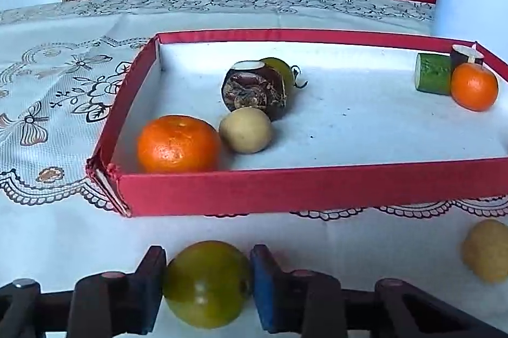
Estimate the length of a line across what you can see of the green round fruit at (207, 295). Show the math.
True span: about 3.2 cm
Opposite edges: (207, 241), (207, 329)
Span in the image = 329 - 241 = 88 px
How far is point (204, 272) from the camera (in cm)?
13.4
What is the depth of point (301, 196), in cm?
19.5
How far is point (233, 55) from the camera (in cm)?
34.6
